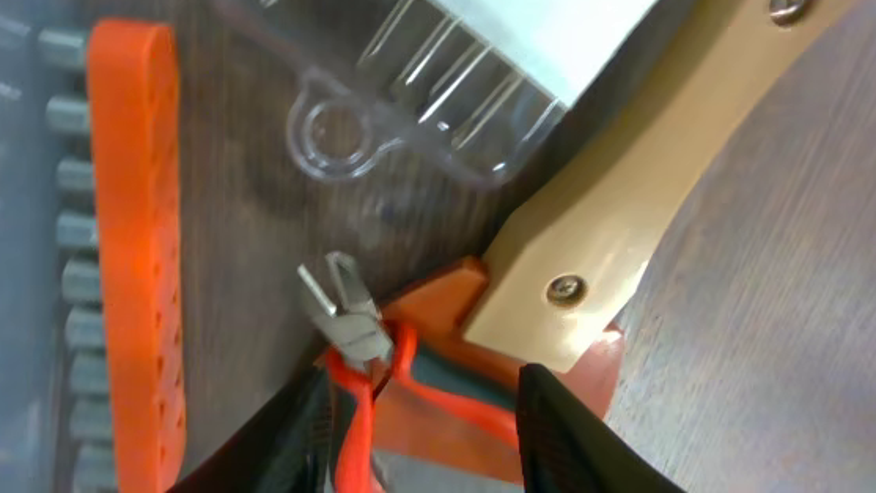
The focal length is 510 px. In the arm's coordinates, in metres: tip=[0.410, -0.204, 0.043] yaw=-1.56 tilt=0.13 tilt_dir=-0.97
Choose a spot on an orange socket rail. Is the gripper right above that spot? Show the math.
Orange socket rail: pixel (131, 46)
Going straight down, the gripper lands at: (408, 287)
Error right in the image ≈ -0.053 m
Error up in the image ≈ 0.059 m
Image right, in the arm's axes = (cos(yaw), sin(yaw)) = (cos(-1.56), sin(-1.56)) = (0.011, -1.000)
Image up, in the arm's axes = (-sin(yaw), cos(yaw)) = (1.000, 0.011)
Move = error right · image right + error up · image up = -0.053 · (0.011, -1.000) + 0.059 · (1.000, 0.011) = (0.058, 0.054) m
Goal = tip + move = (0.410, -0.204) + (0.058, 0.054) = (0.468, -0.150) m
Length of the move = √(0.058² + 0.054²) = 0.079 m
Lined up (within 0.02 m)? 0.079 ≥ 0.02, so no
